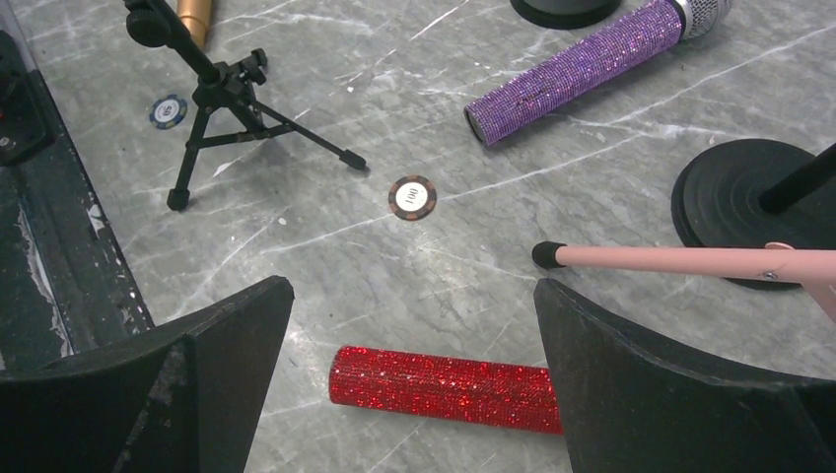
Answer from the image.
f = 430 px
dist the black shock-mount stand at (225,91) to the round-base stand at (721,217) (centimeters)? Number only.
37.4
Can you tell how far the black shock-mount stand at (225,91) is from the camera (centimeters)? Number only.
32.1
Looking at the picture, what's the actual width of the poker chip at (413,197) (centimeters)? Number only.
4.0
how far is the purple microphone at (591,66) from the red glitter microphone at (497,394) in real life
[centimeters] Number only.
25.9
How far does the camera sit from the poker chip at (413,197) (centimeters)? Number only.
35.5
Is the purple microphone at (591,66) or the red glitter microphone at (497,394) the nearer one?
red glitter microphone
